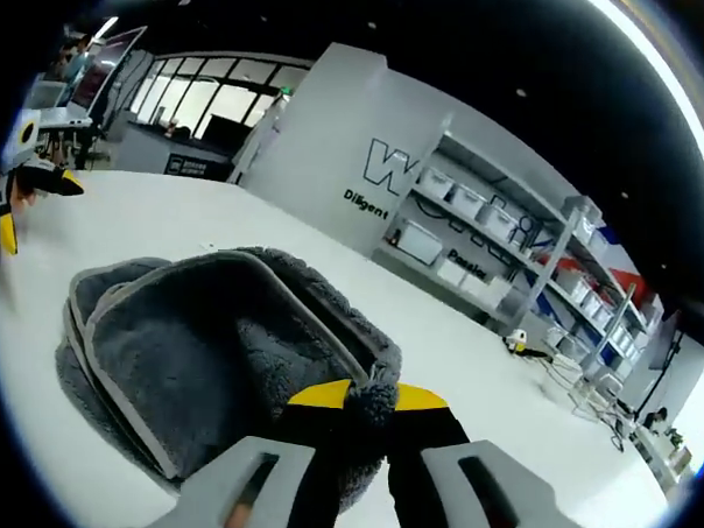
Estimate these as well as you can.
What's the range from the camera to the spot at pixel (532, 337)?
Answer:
Approx. 1.70 m.
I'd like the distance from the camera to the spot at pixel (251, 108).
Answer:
Approx. 2.95 m.
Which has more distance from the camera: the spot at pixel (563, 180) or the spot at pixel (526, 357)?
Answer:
The spot at pixel (563, 180).
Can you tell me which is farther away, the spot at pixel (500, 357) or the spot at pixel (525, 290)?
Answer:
The spot at pixel (525, 290).
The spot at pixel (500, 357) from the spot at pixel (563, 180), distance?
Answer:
Approx. 2.94 m.
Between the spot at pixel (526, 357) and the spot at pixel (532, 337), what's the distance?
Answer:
Approx. 1.32 m.
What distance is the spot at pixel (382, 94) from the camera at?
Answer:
Approx. 2.25 m.
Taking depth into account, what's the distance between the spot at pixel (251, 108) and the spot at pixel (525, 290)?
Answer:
Approx. 4.44 m.
